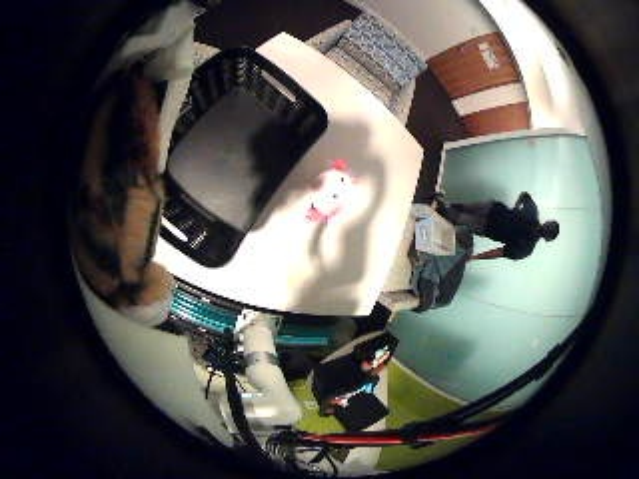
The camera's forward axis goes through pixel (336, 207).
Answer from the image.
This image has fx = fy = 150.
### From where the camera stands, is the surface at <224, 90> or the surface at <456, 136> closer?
the surface at <224, 90>

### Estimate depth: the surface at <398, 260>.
106.0 cm

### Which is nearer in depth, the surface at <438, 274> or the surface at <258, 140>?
the surface at <258, 140>

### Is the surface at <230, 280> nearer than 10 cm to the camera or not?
no

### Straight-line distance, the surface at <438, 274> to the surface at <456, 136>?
367.0 cm

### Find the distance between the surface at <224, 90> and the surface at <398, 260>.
132.0 cm

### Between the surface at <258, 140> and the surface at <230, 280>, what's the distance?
35.9 cm

